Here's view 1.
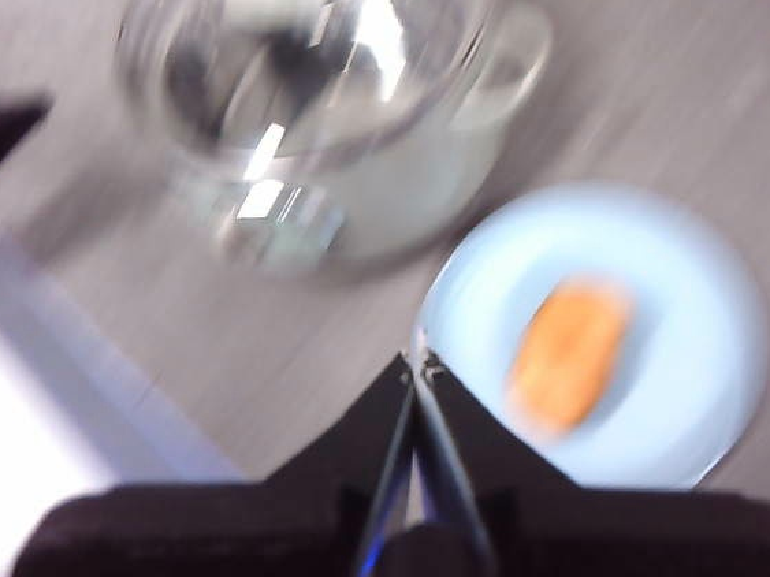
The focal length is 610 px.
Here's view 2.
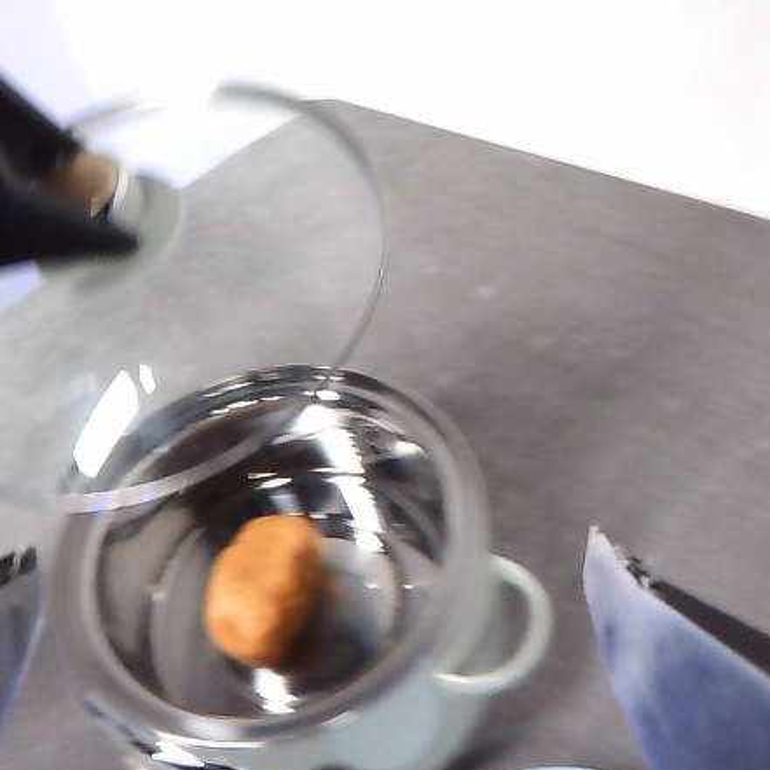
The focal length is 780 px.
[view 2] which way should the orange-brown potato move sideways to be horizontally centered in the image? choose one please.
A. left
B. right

B. right

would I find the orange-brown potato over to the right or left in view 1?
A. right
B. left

A. right

